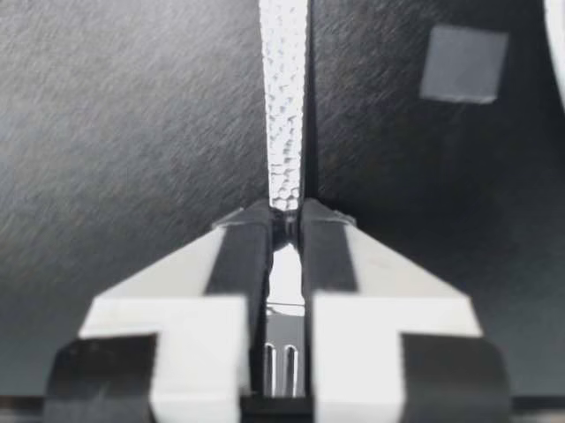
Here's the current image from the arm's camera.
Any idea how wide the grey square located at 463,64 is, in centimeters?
approximately 1.7 centimeters
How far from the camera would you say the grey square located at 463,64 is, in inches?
approximately 5.1 inches
